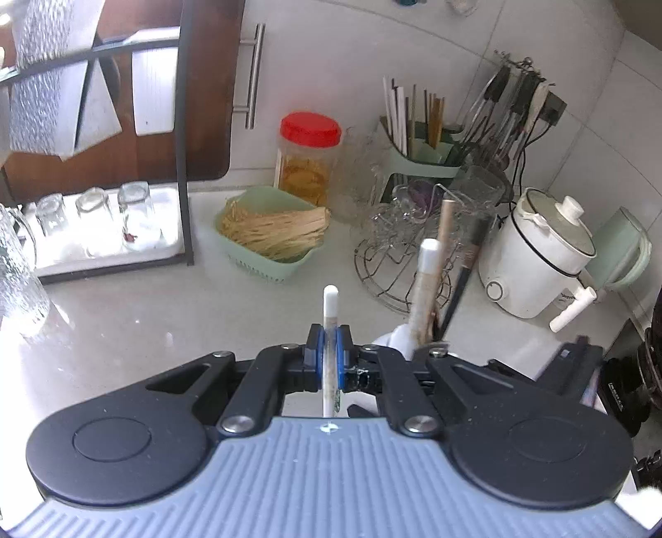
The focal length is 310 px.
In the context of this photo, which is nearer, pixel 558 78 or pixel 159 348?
pixel 159 348

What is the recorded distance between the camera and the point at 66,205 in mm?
311

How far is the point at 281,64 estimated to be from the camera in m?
0.39

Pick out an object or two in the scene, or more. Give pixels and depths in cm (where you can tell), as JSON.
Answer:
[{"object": "white cooker", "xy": [542, 257], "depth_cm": 39.6}, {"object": "glass shelf", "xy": [95, 224]}, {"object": "green chopstick caddy", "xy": [418, 141], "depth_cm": 51.5}, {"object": "red-lidded jar", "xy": [308, 157], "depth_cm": 43.1}, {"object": "slim white-handled utensil", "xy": [330, 306]}]

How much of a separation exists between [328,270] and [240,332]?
0.16 metres

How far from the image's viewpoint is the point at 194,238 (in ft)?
1.43

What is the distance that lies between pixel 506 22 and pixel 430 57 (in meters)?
0.22

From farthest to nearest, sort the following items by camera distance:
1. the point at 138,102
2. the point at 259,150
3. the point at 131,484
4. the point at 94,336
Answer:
the point at 259,150, the point at 94,336, the point at 138,102, the point at 131,484

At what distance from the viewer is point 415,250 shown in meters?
0.53

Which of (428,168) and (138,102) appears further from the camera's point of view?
(428,168)

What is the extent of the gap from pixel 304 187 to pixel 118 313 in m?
0.32

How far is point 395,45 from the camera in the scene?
41.5cm

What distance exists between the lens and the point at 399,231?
1.413 feet

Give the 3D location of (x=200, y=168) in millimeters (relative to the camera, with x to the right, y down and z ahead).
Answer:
(-179, -129, 390)

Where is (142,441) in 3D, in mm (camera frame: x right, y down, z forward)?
(-38, 37, 47)

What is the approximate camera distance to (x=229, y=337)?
34.3 centimetres

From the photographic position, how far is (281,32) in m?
0.35

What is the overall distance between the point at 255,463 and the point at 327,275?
0.40m
